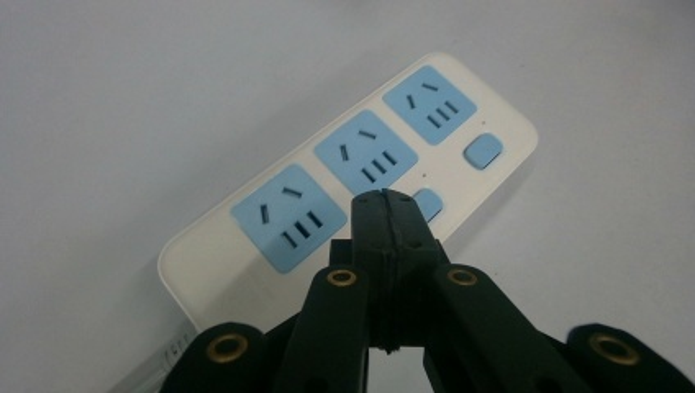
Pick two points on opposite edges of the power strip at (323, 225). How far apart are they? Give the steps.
Actual size ≈ 16.5 cm
Opposite edges: (192, 320), (500, 99)
Size in pixels = sqrt((500 - 192)^2 + (320 - 99)^2) = 379 px
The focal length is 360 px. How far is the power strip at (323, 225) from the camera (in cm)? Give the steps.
Distance from the camera = focal length * actual size / size in pixels = 360 * 16.5 / 379 = 15.7 cm
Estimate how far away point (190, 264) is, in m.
0.131
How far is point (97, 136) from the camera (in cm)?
17.8
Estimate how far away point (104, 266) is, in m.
0.156
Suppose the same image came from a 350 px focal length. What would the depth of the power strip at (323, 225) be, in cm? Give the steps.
Distance from the camera = focal length * actual size / size in pixels = 350 * 16.5 / 379 = 15.2 cm
